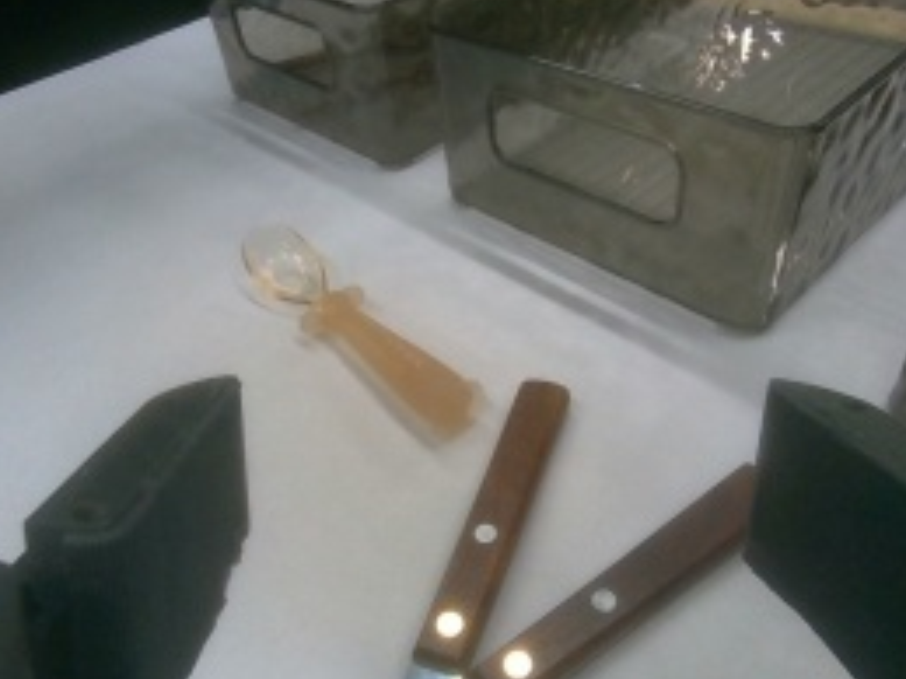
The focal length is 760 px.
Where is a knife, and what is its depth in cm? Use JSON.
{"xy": [473, 565], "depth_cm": 19.6}
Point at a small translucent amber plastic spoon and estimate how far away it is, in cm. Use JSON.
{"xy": [432, 390], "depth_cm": 25.5}
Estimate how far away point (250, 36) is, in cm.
39.1
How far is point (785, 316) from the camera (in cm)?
26.4
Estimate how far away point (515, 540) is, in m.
0.204
